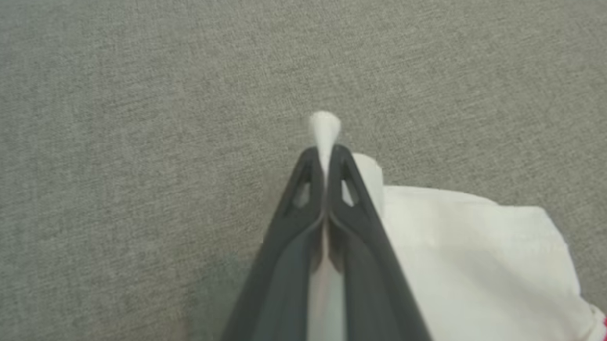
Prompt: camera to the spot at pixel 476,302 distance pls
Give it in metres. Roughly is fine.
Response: The spot at pixel 476,302 sits about 0.13 m away.

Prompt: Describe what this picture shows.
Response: A dark two-fingered gripper pinches part of a soft white item, probably cloth, over a grey fabric-like surface, with a bit of red at the right edge.

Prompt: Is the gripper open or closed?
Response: The gripper looks closed, with its tips pinching some white material.

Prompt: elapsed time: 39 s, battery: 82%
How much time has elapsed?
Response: 39 seconds

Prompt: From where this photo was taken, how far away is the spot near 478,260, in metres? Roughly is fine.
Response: Close to 0.13 m.

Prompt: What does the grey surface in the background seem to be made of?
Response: It seems to be made of woven fabric.

